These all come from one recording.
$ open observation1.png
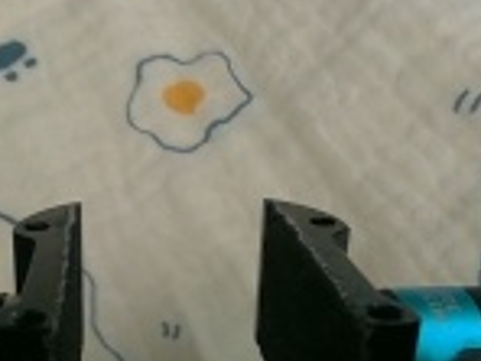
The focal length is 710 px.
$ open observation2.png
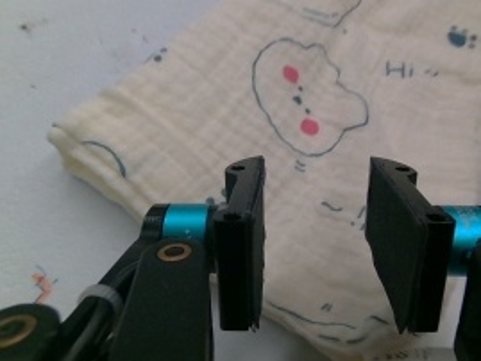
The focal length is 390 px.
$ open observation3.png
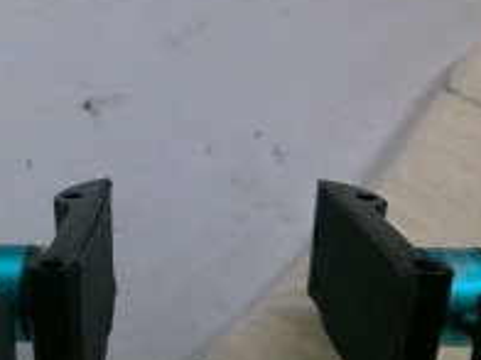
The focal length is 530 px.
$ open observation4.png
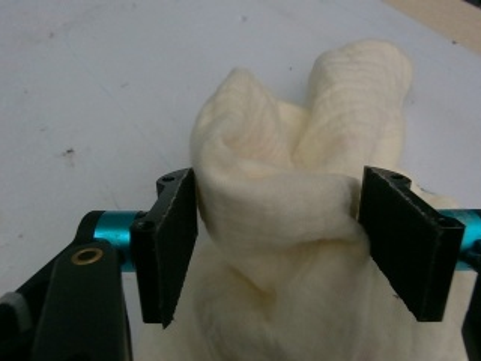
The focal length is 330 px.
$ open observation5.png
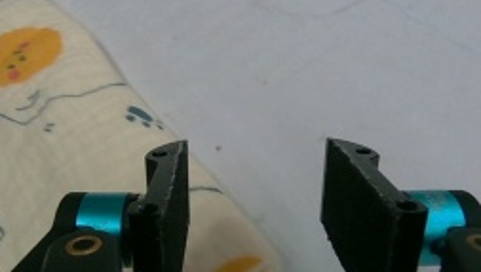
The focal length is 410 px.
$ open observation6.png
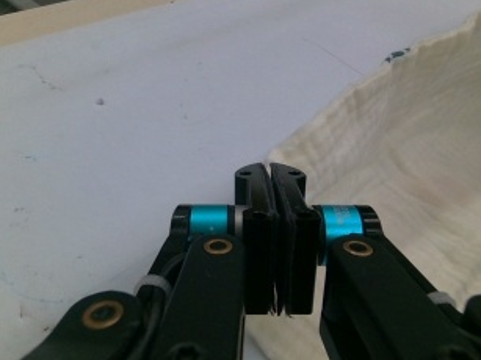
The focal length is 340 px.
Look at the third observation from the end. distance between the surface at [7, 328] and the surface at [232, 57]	0.202m
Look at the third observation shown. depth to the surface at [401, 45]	0.206m
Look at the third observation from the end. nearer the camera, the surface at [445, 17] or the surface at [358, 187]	the surface at [358, 187]
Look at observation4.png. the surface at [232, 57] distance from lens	0.224m
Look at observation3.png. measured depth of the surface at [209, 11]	0.198m
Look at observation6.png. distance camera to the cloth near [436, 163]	0.238m
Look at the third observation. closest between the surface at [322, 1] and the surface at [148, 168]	the surface at [148, 168]
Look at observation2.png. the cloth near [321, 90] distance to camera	0.177m
